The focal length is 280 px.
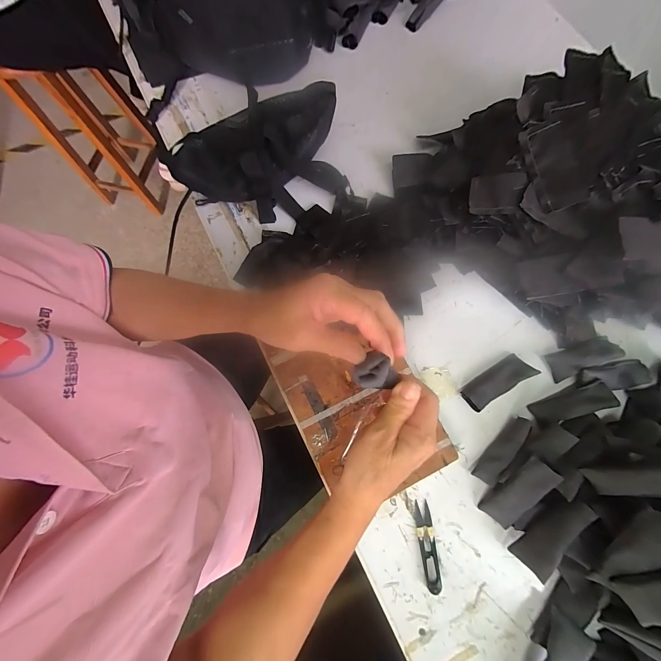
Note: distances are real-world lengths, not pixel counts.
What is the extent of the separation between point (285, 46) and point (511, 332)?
0.660m

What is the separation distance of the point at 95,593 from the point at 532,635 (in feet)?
1.561

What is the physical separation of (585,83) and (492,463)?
0.527 meters

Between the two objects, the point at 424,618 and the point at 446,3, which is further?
the point at 446,3

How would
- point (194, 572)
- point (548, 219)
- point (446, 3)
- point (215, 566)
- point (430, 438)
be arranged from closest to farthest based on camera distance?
point (430, 438)
point (194, 572)
point (215, 566)
point (548, 219)
point (446, 3)

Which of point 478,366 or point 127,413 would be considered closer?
point 127,413

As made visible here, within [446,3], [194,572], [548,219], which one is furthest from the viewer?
[446,3]

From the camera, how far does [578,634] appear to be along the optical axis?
330mm

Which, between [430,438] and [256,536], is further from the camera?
[256,536]

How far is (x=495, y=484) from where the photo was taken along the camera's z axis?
1.222ft

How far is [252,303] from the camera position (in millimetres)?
234

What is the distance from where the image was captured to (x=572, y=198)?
37.9cm

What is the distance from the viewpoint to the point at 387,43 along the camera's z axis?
584mm

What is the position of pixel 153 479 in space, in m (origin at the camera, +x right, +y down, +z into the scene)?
(-0.147, 0.124, 0.234)

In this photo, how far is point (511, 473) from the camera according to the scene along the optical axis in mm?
364

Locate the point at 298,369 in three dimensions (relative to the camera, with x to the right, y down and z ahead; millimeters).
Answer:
(-47, 57, 411)

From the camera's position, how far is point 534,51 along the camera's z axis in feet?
1.982

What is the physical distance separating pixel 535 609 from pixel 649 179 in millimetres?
571

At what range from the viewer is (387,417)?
226 millimetres

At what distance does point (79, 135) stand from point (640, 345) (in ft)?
7.597

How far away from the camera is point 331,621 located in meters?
0.821

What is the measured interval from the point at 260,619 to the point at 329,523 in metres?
0.091

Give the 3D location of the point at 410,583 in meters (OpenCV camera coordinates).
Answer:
(0.102, 0.326, 0.361)
